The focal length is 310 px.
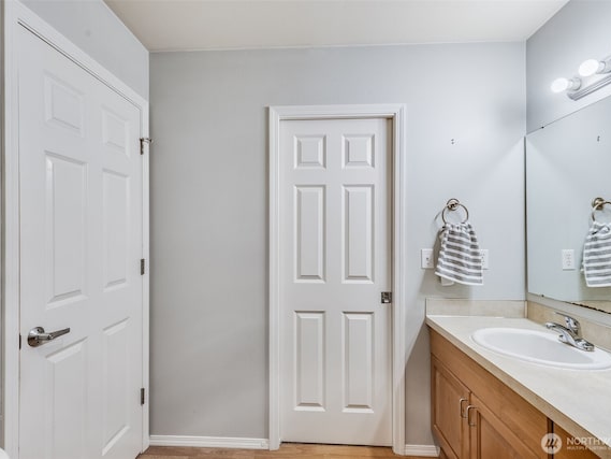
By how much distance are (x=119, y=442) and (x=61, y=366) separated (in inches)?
26.1

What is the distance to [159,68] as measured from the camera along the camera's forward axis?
6.01 feet

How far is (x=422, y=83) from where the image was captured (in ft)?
5.95

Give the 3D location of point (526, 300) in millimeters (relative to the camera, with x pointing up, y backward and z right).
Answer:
(-405, -1797, 1263)

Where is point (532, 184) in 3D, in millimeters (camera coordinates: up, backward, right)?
(252, -1751, 1260)

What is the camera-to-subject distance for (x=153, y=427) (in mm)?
1837

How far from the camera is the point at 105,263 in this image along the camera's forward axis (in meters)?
1.43

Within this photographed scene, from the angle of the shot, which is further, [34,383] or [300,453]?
[300,453]

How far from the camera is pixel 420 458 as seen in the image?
1771mm

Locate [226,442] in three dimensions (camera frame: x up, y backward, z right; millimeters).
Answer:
(-1272, -1826, -477)

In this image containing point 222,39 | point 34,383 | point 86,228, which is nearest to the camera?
point 34,383

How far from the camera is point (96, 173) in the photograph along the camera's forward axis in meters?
1.36

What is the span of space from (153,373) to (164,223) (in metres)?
0.91

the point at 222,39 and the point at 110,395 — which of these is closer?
the point at 110,395

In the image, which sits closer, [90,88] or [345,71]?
[90,88]

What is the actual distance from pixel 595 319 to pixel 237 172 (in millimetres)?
1871

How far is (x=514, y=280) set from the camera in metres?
1.81

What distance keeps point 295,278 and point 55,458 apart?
129 cm

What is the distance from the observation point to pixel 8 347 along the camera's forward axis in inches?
37.7

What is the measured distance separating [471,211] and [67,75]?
2.07 meters

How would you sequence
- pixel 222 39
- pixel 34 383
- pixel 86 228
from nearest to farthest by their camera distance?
pixel 34 383 → pixel 86 228 → pixel 222 39

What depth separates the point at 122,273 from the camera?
1.56 metres

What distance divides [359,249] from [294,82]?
1066 mm
